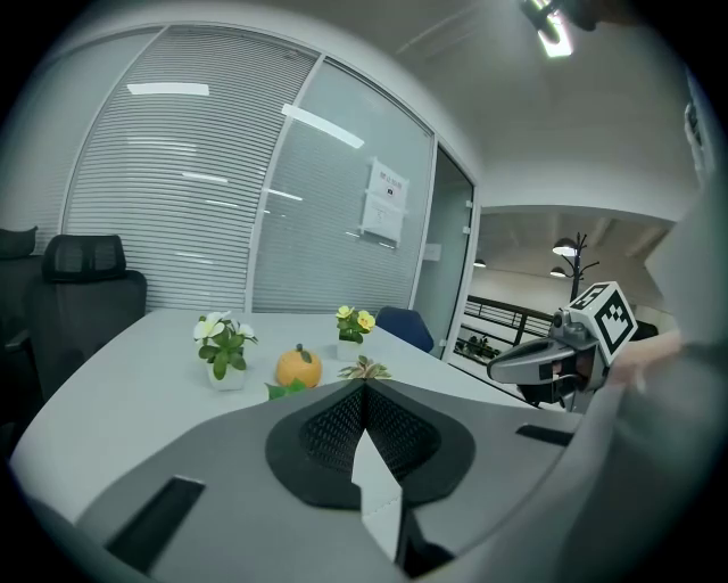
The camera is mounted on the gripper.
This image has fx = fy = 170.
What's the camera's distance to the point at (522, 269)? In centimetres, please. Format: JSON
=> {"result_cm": 257.4}
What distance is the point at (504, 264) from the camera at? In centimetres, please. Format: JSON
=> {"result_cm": 278.6}
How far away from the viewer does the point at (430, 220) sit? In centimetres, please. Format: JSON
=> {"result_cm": 208.4}
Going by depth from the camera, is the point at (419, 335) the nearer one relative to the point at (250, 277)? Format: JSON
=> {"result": false}
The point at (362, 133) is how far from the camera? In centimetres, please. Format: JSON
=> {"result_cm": 83.9}
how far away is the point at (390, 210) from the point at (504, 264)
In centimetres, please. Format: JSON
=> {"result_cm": 311.6}
